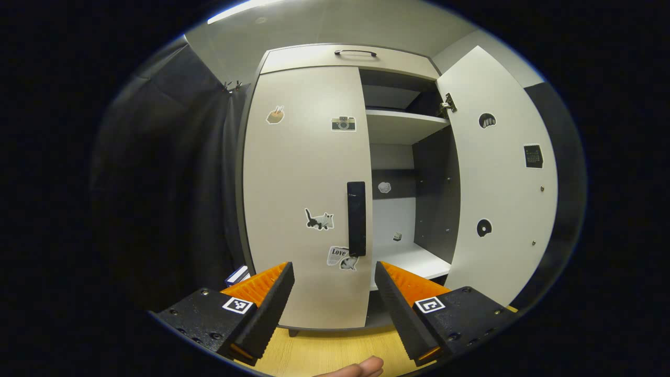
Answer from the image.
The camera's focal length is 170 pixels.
The range from the camera to the point at column 248, row 132 is eleven inches.
The point at column 427, row 124 lies at roughly fourteen inches from the camera.
The depth of the point at column 200, row 250 is twenty inches.
Seen from the camera, of the point at column 295, row 81 and the point at column 201, row 223 the further one is the point at column 201, row 223.
